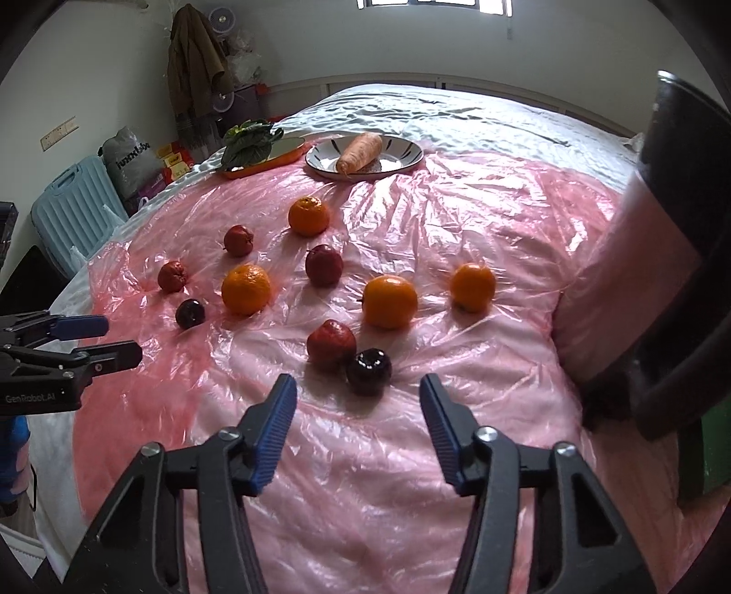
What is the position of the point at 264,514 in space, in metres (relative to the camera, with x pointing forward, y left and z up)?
(0.113, 0.050, -0.110)

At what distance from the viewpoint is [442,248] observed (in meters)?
0.248

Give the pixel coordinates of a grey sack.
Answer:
(126,158)

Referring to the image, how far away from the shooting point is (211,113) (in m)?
1.319

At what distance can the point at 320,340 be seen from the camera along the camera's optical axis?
0.580 ft

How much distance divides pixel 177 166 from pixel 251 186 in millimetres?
1599

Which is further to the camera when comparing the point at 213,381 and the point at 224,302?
the point at 224,302

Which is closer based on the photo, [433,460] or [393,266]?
[433,460]

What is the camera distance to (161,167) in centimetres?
118.8

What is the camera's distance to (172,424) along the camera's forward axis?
5.80 inches

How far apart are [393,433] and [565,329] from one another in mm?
171

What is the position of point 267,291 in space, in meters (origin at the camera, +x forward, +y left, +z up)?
(0.226, 0.075, 0.013)

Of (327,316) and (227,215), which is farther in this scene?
(227,215)

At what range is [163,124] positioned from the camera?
1.152 meters

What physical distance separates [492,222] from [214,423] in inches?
12.25

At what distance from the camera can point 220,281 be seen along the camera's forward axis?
25.0cm

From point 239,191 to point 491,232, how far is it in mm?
335

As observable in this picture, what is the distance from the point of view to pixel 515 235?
0.254m
